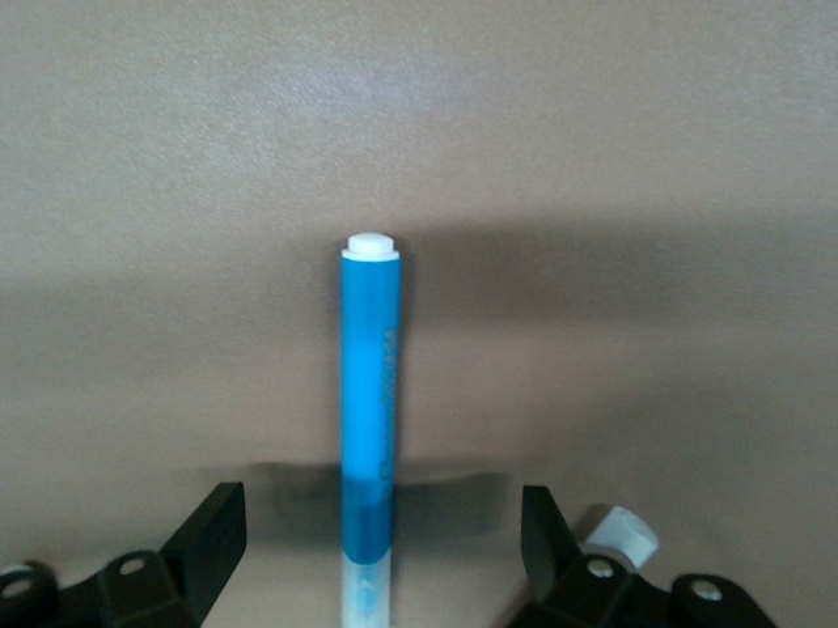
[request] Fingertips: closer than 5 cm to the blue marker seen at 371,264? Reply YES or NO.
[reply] NO
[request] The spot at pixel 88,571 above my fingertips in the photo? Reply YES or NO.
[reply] NO
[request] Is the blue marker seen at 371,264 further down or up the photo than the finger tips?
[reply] up
